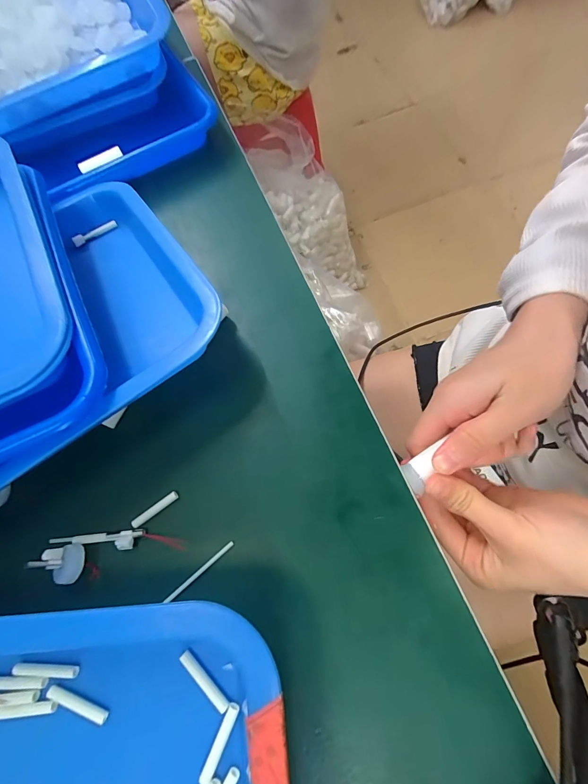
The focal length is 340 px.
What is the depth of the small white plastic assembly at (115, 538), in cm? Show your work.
Edge pixels: (49, 544), (146, 533)
Actual size ≈ 5.9 cm
Size in pixels = sqrt((146 - 49)^2 + (544 - 533)^2) = 98 px
Distance from the camera = focal length * actual size / size in pixels = 340 * 5.9 / 98 = 20.5 cm
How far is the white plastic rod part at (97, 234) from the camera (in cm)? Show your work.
Edge pixels: (72, 244), (117, 223)
Actual size ≈ 4.2 cm
Size in pixels = sqrt((117 - 72)^2 + (244 - 223)^2) = 50 px
Distance from the camera = focal length * actual size / size in pixels = 340 * 4.2 / 50 = 28.6 cm
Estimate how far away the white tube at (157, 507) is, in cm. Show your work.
Edge pixels: (131, 527), (177, 493)
Actual size ≈ 3.5 cm
Size in pixels = sqrt((177 - 131)^2 + (527 - 493)^2) = 57 px
Distance from the camera = focal length * actual size / size in pixels = 340 * 3.5 / 57 = 20.9 cm
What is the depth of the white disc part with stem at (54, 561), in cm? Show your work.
Edge pixels: (26, 564), (85, 564)
Actual size ≈ 3.3 cm
Size in pixels = 85 - 26 = 59 px
Distance from the camera = focal length * actual size / size in pixels = 340 * 3.3 / 59 = 19.0 cm
